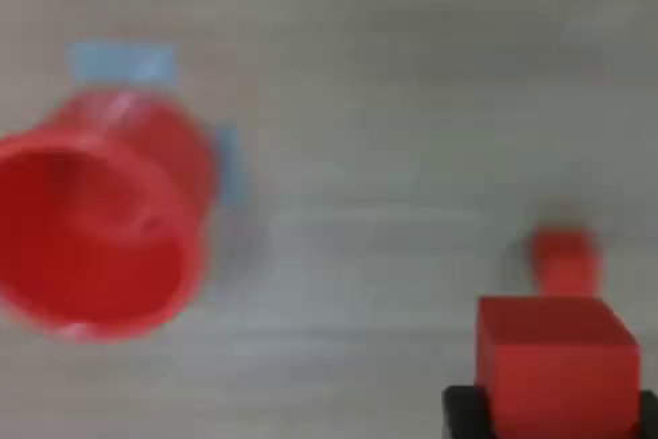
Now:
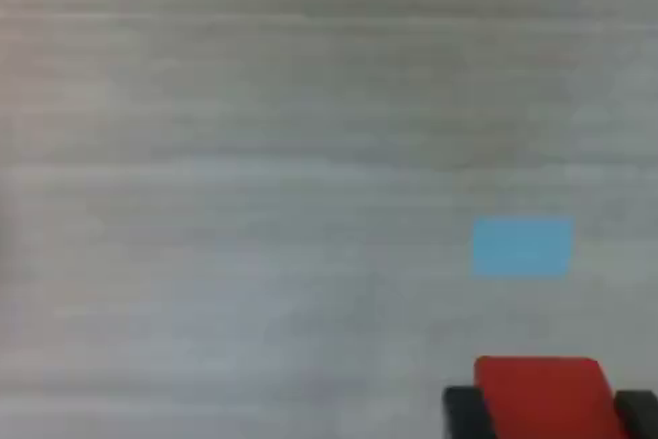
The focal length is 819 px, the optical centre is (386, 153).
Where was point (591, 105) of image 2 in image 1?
[595, 188]
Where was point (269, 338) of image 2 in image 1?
[405, 315]
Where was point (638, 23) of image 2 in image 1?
[620, 147]
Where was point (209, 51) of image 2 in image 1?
[387, 160]
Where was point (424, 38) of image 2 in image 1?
[504, 153]
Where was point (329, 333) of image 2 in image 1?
[440, 312]
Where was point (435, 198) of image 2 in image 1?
[506, 237]
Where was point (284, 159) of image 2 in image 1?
[422, 215]
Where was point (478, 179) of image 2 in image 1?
[531, 227]
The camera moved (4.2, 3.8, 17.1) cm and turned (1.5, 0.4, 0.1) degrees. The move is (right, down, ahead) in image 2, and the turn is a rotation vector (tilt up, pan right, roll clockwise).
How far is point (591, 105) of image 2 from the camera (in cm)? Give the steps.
Match in image 1: (595, 188)
Lens distortion: small
Without the rotation = (595, 188) rotated by (-1.5, -0.4, -0.1) degrees = (589, 209)
Shift in y = 209 − 105 = 104 px
Pixels from centre = 209 − 153 = 56 px
Depth = (focal length × move down − pixels from centre × move ahead) ÷ shift = (819 × 3.8 − 56 × 17.1) ÷ 104 = (3112.2 − 957.6) ÷ 104 = 2154.6 ÷ 104 = 20.7 cm
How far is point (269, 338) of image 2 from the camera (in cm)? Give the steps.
Match in image 1: (405, 315)
Lens distortion: small
Without the rotation = (405, 315) rotated by (-1.5, -0.4, -0.1) degrees = (400, 337)
Shift in x = 400 − 269 = 131 px
Pixels from centre = 400 − 386 = 14 px
Depth = (focal length × move right − pixels from centre × move ahead) ÷ shift = (819 × 4.2 − 14 × 17.1) ÷ 131 = (3439.8 − 239.4) ÷ 131 = 3200.4 ÷ 131 = 24.4 cm
